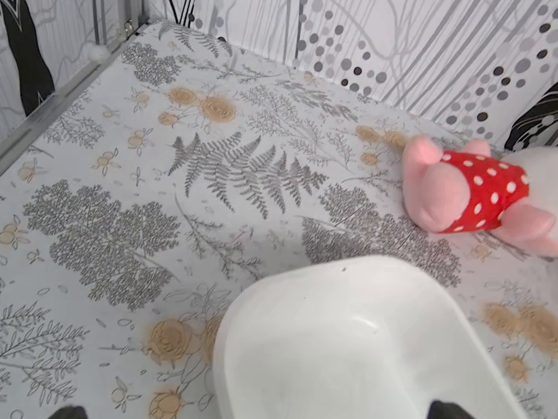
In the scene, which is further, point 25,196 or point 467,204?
point 467,204

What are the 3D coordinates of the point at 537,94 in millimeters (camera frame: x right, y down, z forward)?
(301, -127, 459)

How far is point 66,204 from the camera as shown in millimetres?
273

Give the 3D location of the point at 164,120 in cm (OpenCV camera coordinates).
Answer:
(-11.3, -8.1, 35.1)

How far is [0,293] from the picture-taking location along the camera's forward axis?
224 mm

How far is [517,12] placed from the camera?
1.346 feet

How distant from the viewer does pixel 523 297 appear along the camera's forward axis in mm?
346

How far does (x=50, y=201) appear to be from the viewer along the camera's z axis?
0.270 m

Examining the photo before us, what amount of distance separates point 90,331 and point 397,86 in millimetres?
435

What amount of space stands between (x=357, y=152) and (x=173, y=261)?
0.230 metres

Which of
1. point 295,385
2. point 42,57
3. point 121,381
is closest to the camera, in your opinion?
point 121,381

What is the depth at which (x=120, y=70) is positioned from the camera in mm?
376

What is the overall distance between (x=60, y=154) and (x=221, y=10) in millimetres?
277

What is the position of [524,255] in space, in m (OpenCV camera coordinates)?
(0.239, 0.042, 0.380)

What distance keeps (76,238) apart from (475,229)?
32.9cm

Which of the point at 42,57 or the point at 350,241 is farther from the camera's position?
the point at 42,57

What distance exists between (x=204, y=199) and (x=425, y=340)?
195 mm

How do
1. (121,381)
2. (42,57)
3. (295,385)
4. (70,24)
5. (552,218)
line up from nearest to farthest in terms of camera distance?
(121,381)
(295,385)
(552,218)
(42,57)
(70,24)

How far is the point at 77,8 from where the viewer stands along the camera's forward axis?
1.284 ft

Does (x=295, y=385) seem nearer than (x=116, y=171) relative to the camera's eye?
Yes

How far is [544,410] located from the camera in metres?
0.286

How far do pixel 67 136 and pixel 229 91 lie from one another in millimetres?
173

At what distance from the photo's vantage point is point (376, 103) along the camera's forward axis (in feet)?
1.537
